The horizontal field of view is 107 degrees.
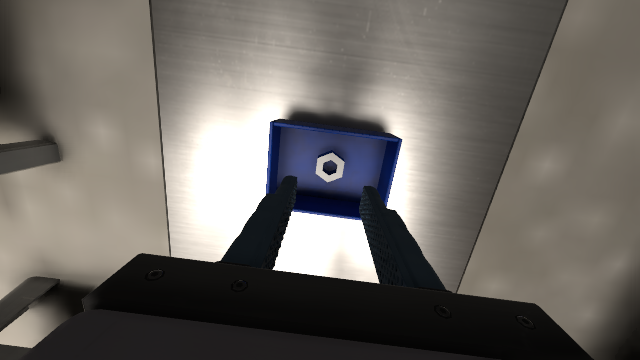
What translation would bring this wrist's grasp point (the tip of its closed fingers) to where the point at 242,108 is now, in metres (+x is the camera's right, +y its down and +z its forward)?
(-0.103, -0.100, 0.086)

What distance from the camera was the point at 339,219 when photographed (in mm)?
335

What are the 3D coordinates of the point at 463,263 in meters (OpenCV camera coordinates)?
(0.210, 0.122, 0.350)

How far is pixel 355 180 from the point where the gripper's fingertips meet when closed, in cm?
11.3

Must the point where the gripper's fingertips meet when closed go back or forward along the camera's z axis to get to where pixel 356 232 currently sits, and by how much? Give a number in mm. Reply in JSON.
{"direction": "forward", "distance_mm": 133}

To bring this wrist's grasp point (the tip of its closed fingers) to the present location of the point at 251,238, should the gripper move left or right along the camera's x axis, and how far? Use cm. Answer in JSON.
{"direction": "left", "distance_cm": 3.9}

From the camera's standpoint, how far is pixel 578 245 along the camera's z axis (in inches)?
16.65

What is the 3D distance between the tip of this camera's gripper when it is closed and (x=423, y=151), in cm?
16.2

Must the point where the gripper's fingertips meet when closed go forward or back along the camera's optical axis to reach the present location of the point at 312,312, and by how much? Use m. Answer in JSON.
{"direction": "back", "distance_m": 0.145}

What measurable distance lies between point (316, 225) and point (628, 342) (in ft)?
2.301

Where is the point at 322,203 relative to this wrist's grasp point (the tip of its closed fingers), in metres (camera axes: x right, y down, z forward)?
(-0.004, 0.018, 0.096)

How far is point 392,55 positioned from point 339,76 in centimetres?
6.3

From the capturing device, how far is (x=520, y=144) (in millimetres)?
373

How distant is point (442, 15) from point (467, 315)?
300 millimetres

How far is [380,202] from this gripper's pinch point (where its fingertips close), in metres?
0.052

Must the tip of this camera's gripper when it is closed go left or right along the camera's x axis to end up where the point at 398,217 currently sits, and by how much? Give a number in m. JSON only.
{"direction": "right", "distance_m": 0.042}

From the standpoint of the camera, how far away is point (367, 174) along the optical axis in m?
0.310

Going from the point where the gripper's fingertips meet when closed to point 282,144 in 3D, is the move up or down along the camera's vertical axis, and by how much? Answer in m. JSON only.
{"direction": "up", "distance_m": 0.057}

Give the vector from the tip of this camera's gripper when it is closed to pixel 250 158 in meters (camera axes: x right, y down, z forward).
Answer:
(-0.099, -0.040, 0.105)

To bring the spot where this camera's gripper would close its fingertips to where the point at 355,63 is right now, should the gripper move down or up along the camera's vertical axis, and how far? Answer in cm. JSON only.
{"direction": "up", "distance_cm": 14.6}
